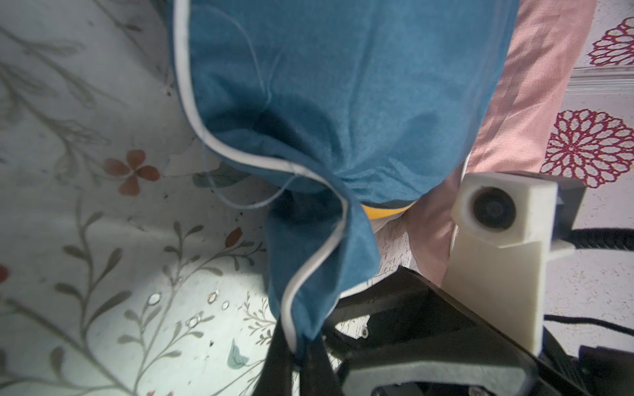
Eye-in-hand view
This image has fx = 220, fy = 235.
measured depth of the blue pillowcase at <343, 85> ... 56 millimetres
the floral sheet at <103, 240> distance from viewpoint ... 71 millimetres
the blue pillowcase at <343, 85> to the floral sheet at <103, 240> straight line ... 86 millimetres
